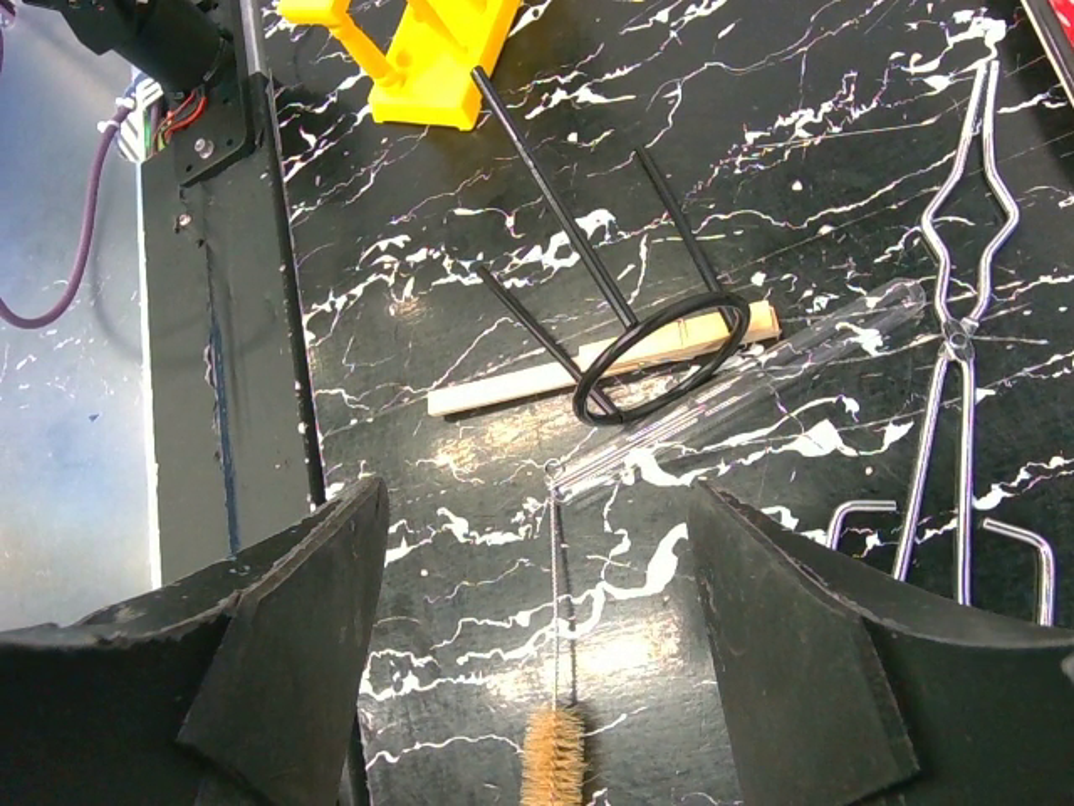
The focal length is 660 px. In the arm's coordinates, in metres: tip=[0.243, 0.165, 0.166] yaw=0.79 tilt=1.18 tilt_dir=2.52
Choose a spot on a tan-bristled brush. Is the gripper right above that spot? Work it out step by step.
Tan-bristled brush: at (554, 754)
Spot straight below the gripper: (668, 544)
Gap right in the picture ≈ -0.050 m
Gap up in the picture ≈ -0.086 m
Picture right, in the arm's axes = (cos(yaw), sin(yaw)) = (cos(0.79), sin(0.79)) = (0.704, 0.710)
Picture up, in the arm's axes = (-sin(yaw), cos(yaw)) = (-0.710, 0.704)
Move = gap right × picture right + gap up × picture up = -0.050 × (0.704, 0.710) + (-0.086) × (-0.710, 0.704) = (0.026, -0.096) m
New position = tip + move = (0.243, 0.165) + (0.026, -0.096) = (0.269, 0.069) m
Length of the move = √(0.026² + (-0.096)²) = 0.099 m
Lined up (within 0.02 m)? 0.099 ≥ 0.02, so no
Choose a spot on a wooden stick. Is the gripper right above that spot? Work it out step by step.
Wooden stick: at (692, 336)
Spot straight below the gripper: (668, 544)
Gap right in the picture ≈ 0.020 m
Gap up in the picture ≈ 0.089 m
Picture right, in the arm's axes = (cos(yaw), sin(yaw)) = (cos(0.79), sin(0.79)) = (0.704, 0.710)
Picture up, in the arm's axes = (-sin(yaw), cos(yaw)) = (-0.710, 0.704)
Move = gap right × picture right + gap up × picture up = 0.020 × (0.704, 0.710) + 0.089 × (-0.710, 0.704) = (-0.049, 0.077) m
New position = tip + move = (0.243, 0.165) + (-0.049, 0.077) = (0.194, 0.242) m
Length of the move = √((-0.049)² + 0.077²) = 0.091 m
Lined up (within 0.02 m)? 0.091 ≥ 0.02, so no
